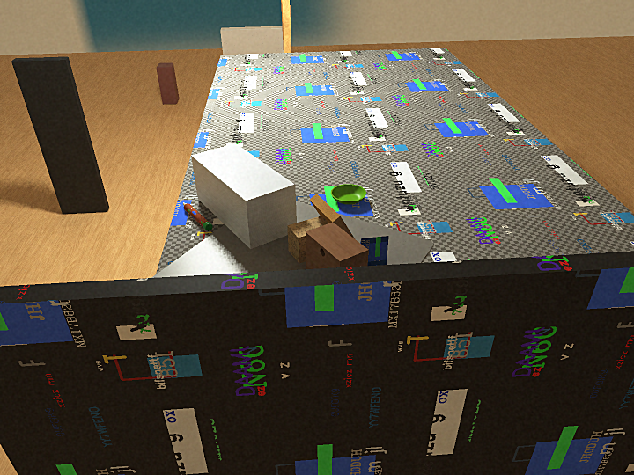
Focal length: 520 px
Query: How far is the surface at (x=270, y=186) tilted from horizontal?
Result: 0°.
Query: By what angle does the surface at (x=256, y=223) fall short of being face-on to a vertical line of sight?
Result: 90°.
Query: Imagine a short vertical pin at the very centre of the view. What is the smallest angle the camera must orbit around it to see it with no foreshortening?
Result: 34°.
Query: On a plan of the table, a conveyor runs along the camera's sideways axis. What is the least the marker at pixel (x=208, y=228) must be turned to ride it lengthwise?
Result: 54°.
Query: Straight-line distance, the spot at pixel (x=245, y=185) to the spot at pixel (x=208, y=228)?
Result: 13 centimeters.
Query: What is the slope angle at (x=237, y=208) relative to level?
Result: 90°.
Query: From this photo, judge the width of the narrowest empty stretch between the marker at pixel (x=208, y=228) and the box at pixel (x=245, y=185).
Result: 3 centimeters.
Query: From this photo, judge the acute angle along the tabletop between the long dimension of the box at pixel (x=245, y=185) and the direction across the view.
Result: 55°.
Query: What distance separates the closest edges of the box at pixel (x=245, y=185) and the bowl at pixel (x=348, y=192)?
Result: 13 centimeters.
